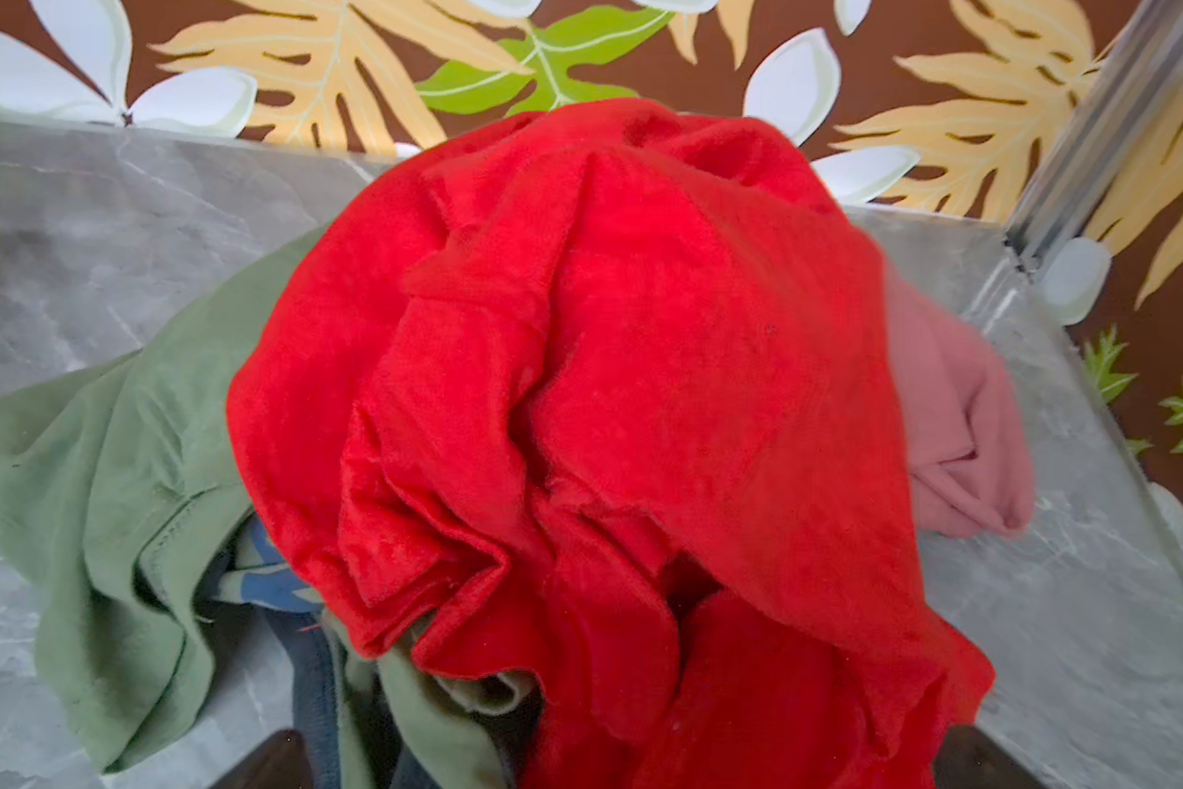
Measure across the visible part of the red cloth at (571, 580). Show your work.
True span ≈ 20.3 cm
Endpoints: (352, 639), (909, 491)
Span in the image = sqrt((909 - 352)^2 + (639 - 491)^2) = 576 px
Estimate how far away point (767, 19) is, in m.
0.424
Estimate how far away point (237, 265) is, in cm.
38.7
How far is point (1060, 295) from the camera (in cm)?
50.8
